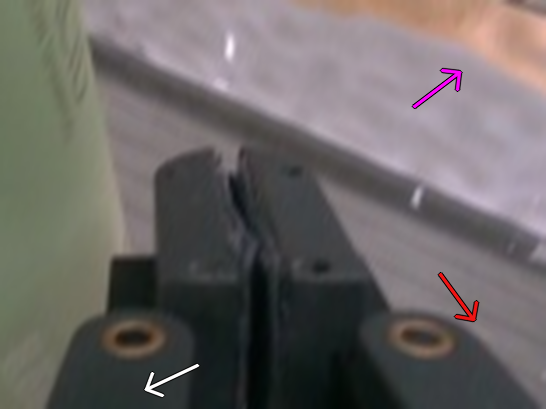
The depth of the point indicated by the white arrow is 6.4 centimeters.
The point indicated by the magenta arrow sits 19.2 centimeters from the camera.
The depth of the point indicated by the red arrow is 20.9 centimeters.
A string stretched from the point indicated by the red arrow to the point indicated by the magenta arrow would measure 6.4 centimeters.
